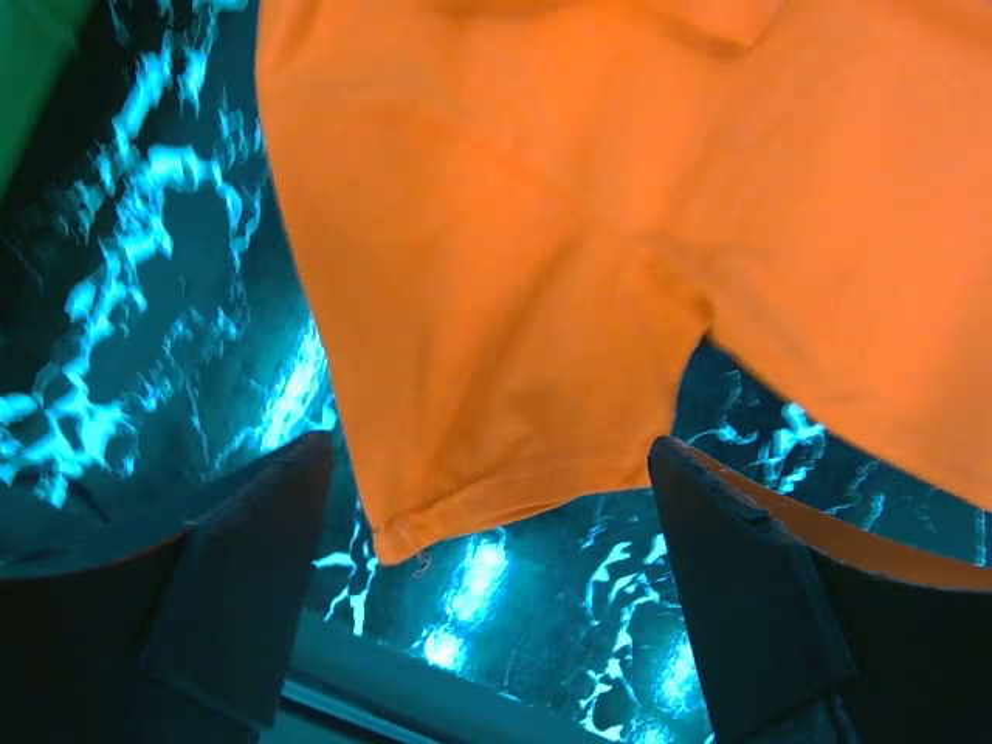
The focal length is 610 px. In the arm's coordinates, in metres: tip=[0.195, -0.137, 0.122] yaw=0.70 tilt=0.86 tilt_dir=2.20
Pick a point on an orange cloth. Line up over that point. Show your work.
Orange cloth: at (535, 192)
Where the gripper would land: (473, 423)
Offset right in the image: about 0.025 m
Offset up in the image: about 0.097 m
Image right, in the arm's axes = (cos(yaw), sin(yaw)) = (cos(0.70), sin(0.70)) = (0.765, 0.644)
Image up, in the arm's axes = (-sin(yaw), cos(yaw)) = (-0.644, 0.765)
Move = offset right * image right + offset up * image up = 0.025 * (0.765, 0.644) + 0.097 * (-0.644, 0.765) = (-0.043, 0.090) m
Goal = tip + move = (0.195, -0.137) + (-0.043, 0.090) = (0.152, -0.047) m
Distance to move = sqrt((-0.043)^2 + 0.090^2) = 0.100 m
Lined up before the move (within 0.02 m)? 0.100 >= 0.02, so no
